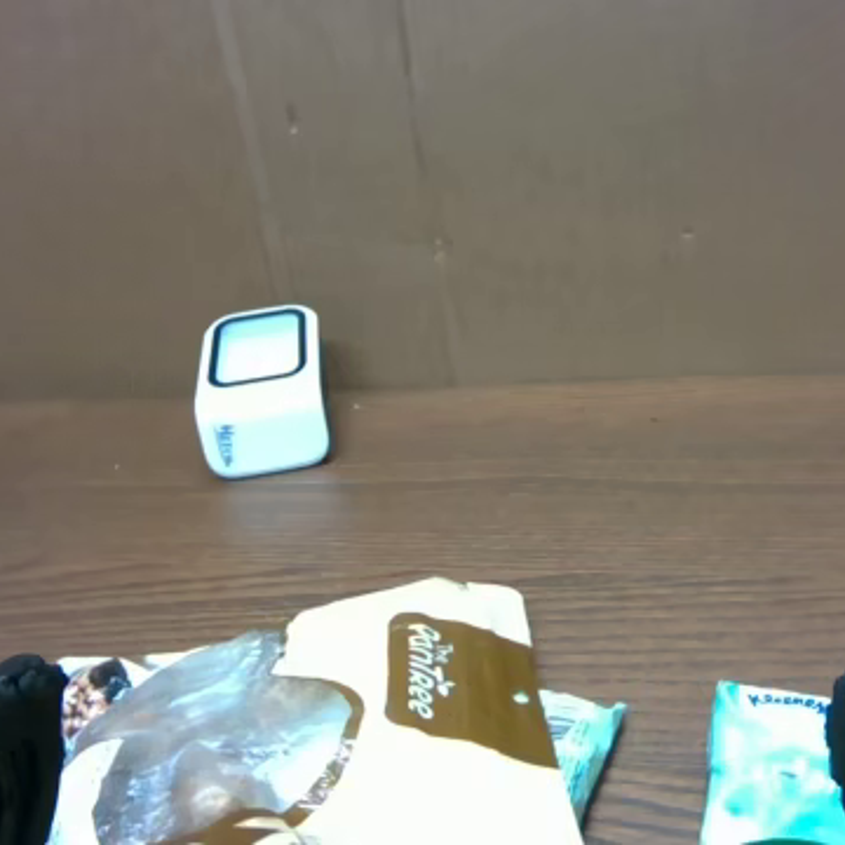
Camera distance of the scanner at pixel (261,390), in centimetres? ~53.5 cm
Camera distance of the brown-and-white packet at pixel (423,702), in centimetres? ~27.5 cm
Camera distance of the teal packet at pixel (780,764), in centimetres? ~25.8 cm
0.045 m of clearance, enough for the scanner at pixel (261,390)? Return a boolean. False
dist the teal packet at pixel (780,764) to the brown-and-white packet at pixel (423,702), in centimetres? ~12.5 cm
